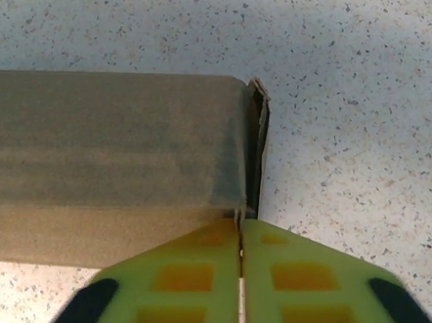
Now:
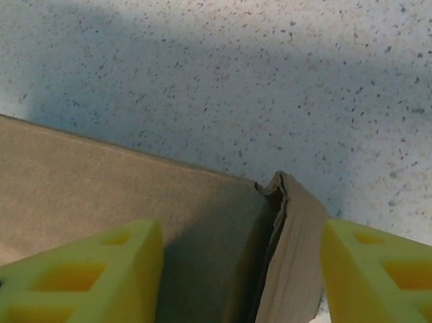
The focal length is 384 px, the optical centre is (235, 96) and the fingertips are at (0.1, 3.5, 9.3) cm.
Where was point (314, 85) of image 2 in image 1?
[261, 68]
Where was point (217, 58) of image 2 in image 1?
[165, 29]
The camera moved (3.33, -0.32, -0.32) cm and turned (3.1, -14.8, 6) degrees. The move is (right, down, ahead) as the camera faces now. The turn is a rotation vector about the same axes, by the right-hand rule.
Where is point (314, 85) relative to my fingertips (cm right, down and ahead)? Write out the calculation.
In image 1: (261, 68)
Lens distortion: small
Corrected for the turn = (261, 68) rotated by (-3.1, 14.8, -6) degrees = (362, 80)
Disparity in x = 362 - 314 = 48 px
Pixels from centre = 362 - 235 = 127 px
Depth = (focal length * move right - pixels from centre * move ahead) / disparity = (384 * 3.33 - 127 * (-0.32)) / 48 = (1278.72 - (-40.64)) / 48 = 1319.36 / 48 = 27.5 cm
Right of the camera = (x - centre x) * depth / focal length = (314 - 235) * 27.5 / 384 = 5.7 cm
Down from the camera = (y - centre y) * depth / focal length = (85 - 96) * 27.5 / 384 = -0.8 cm
From the fingertips = (right, down, depth) - fingertips = (5.7, -0.8, 27.5) - (0.1, 3.5, 9.3) = (5.6, -4.3, 18.2) cm
Is that point where the fingertips would close? no
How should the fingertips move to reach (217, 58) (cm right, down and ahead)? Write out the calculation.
In image 1: (165, 29)
Lens distortion: small
Corrected for the turn = (165, 29) rotated by (-3.1, 14.8, -6) degrees = (260, 53)
Disparity in x = 260 - 217 = 43 px
Pixels from centre = 260 - 235 = 25 px
Depth = (focal length * move right - pixels from centre * move ahead) / disparity = (384 * 3.33 - 25 * (-0.32)) / 43 = (1278.72 - (-8)) / 43 = 1286.72 / 43 = 29.9 cm
Right of the camera = (x - centre x) * depth / focal length = (217 - 235) * 29.9 / 384 = -1.4 cm
Down from the camera = (y - centre y) * depth / focal length = (58 - 96) * 29.9 / 384 = -3.0 cm
From the fingertips = (right, down, depth) - fingertips = (-1.4, -3.0, 29.9) - (0.1, 3.5, 9.3) = (-1.5, -6.5, 20.6) cm
Is that point where the fingertips would close? no
